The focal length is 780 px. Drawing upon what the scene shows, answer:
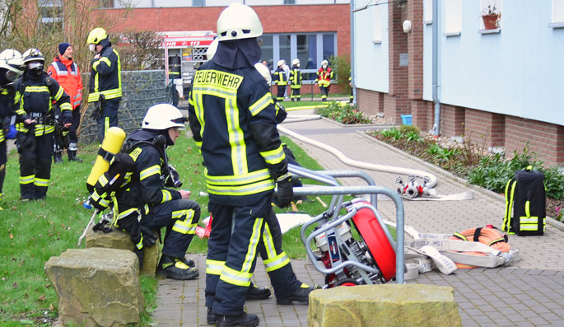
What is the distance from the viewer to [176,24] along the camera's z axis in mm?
41467

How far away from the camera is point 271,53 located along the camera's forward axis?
43.2 m

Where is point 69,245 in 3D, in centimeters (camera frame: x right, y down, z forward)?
(-206, 80, 760)

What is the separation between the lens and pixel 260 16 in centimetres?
4201

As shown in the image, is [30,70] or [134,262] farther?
[30,70]

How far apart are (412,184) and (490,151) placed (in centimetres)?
309

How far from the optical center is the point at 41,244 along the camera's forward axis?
304 inches

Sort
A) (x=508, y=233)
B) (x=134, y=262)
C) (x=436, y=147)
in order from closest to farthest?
1. (x=134, y=262)
2. (x=508, y=233)
3. (x=436, y=147)

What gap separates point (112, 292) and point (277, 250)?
1.27 meters

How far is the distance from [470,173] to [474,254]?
16.0 feet

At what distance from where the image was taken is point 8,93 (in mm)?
9077

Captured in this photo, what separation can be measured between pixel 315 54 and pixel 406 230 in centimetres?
3632

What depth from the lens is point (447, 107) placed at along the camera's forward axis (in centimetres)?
1622

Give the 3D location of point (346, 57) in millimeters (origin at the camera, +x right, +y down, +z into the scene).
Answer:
(3359, -5555, 40943)

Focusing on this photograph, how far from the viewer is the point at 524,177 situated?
820cm

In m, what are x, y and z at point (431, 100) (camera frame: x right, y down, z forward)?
(3.19, -1.36, 16.79)

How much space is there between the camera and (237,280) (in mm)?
5304

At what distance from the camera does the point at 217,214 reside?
550 cm

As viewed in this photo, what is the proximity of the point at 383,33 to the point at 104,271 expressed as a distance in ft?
55.8

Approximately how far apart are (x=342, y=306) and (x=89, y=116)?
40.4ft

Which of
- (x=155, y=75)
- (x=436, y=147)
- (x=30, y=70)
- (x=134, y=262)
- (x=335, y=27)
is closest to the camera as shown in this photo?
(x=134, y=262)

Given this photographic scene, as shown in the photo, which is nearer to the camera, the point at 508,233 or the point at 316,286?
the point at 316,286
